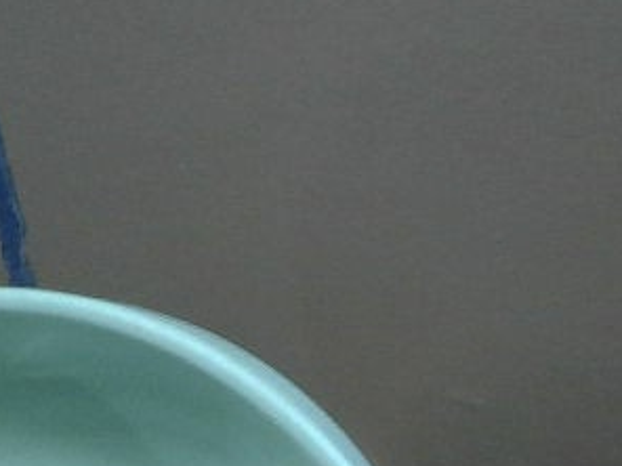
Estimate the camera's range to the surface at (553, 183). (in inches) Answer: 8.6 inches
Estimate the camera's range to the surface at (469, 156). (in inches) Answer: 8.8 inches
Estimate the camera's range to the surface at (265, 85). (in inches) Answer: 9.2 inches
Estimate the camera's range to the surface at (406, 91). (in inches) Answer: 8.8 inches
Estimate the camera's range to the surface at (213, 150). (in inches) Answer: 9.5 inches
